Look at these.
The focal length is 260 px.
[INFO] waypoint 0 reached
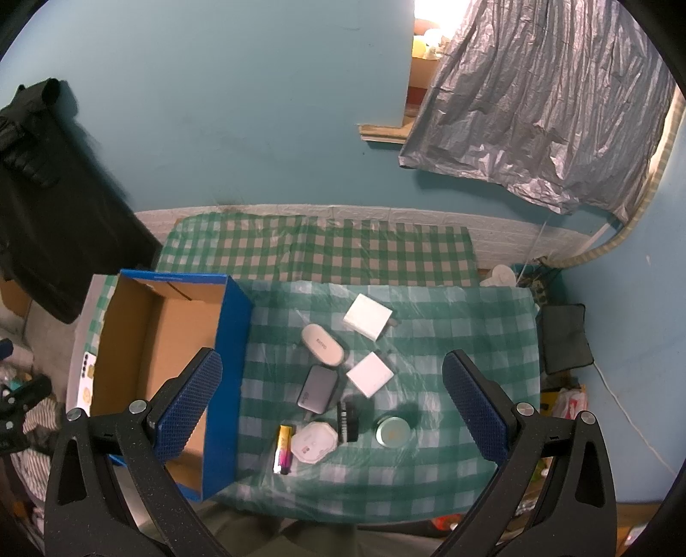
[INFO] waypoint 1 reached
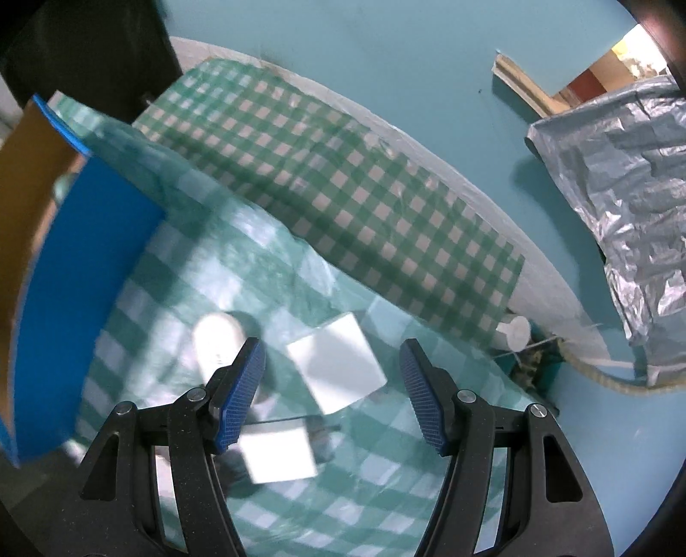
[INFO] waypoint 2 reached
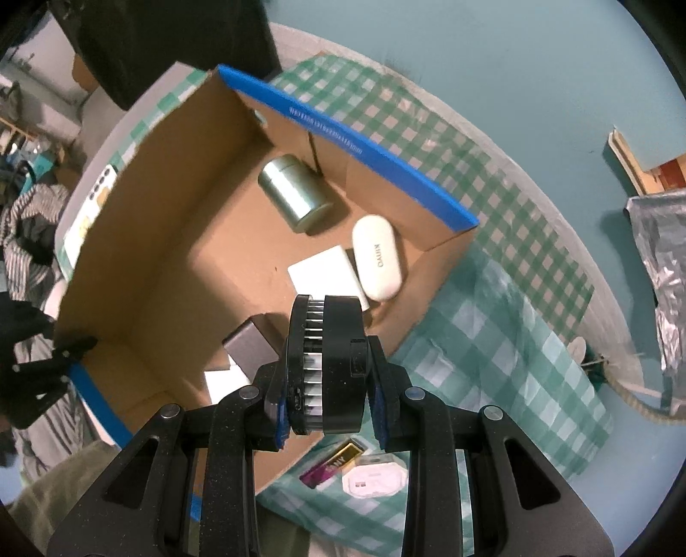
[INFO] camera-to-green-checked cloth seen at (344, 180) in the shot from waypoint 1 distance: 55.2 cm
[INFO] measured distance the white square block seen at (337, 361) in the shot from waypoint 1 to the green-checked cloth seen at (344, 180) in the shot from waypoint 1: 46.8 cm
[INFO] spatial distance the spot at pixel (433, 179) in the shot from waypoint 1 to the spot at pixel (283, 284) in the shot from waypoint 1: 52.2 cm
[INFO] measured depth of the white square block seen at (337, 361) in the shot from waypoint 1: 16.9 cm
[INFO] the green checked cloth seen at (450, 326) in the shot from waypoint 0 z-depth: 38.9 cm
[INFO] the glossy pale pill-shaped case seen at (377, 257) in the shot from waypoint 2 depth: 21.1 cm
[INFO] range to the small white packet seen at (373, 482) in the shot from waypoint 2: 20.6 cm
